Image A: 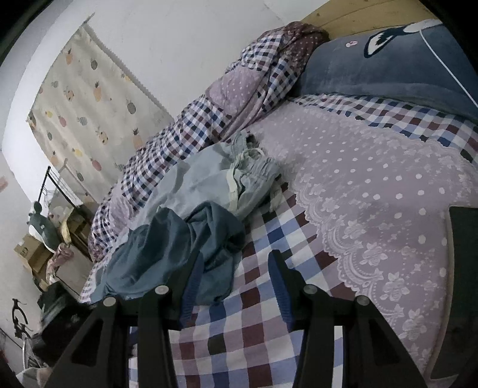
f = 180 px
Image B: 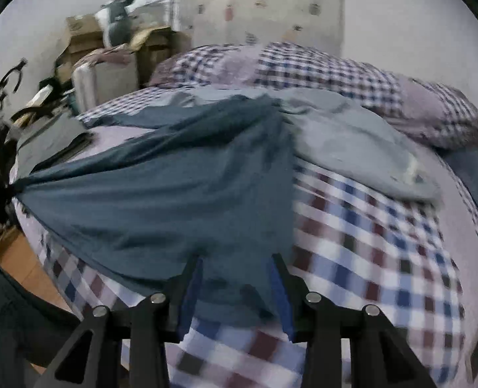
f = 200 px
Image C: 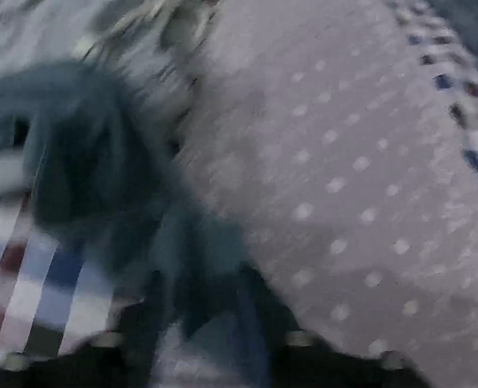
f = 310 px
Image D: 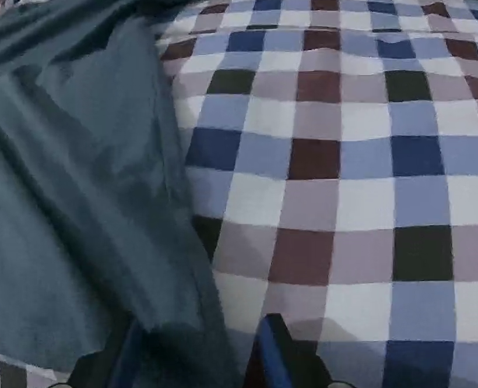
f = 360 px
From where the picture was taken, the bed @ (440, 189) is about 0.131 meters away.
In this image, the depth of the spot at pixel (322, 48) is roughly 0.204 meters.
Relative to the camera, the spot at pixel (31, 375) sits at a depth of 0.135 meters.
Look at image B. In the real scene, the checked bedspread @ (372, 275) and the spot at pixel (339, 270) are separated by 0.046 meters, point to point.
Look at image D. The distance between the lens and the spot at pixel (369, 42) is 0.202 meters.
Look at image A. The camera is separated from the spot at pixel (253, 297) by 0.195 meters.
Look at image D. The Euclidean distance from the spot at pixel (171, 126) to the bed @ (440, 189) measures 0.135 meters.
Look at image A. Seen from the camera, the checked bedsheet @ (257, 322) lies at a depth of 0.166 meters.
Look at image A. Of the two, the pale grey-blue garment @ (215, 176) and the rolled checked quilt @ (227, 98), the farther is the rolled checked quilt.
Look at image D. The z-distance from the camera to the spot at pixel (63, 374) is 0.131 meters.
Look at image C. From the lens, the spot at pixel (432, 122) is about 0.231 meters away.
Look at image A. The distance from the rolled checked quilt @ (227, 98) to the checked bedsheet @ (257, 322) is 0.785 meters.
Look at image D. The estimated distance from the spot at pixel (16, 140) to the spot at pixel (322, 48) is 0.223 meters.
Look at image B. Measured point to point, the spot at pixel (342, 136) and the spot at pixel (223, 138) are 0.313 meters apart.
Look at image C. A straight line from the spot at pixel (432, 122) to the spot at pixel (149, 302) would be 0.261 meters long.
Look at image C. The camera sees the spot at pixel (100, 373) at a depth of 0.060 meters.
